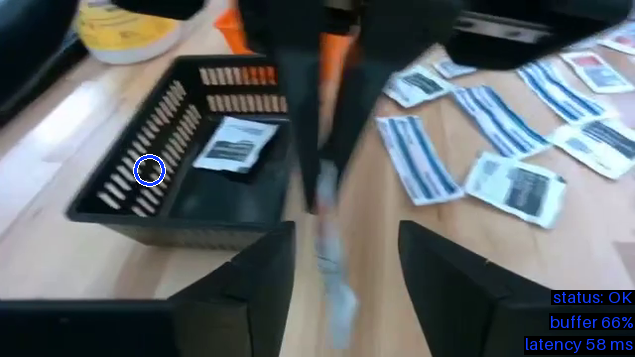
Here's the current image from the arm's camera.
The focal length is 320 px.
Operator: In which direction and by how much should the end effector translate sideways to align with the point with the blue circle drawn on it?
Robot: left: 12.9 centimeters
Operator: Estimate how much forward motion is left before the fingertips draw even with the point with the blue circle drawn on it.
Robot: 11.4 centimeters
